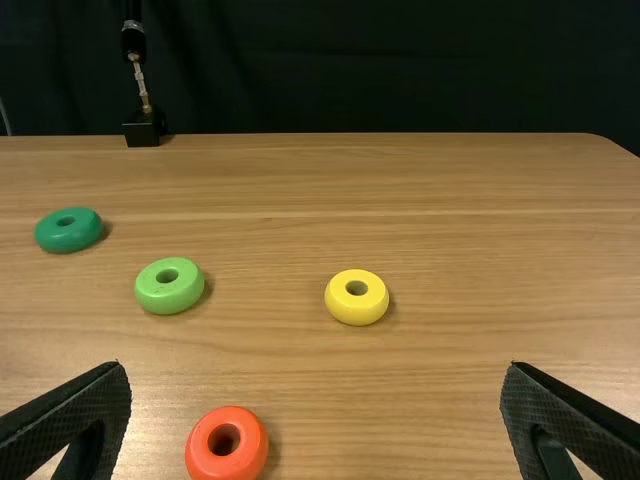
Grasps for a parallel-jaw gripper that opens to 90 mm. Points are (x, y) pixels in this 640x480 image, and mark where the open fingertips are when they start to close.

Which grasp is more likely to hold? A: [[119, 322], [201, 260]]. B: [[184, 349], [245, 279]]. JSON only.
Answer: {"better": "A", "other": "misses"}

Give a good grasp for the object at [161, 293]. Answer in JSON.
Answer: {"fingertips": [[124, 306], [216, 278]]}

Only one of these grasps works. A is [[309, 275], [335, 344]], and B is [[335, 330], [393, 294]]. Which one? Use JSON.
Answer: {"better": "B", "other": "slips"}

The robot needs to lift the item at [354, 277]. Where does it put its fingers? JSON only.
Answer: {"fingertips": [[312, 299], [400, 309]]}

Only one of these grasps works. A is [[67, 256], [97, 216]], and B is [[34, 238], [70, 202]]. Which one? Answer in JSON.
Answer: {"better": "A", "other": "slips"}

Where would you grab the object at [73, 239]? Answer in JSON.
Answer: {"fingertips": [[26, 250], [113, 221]]}

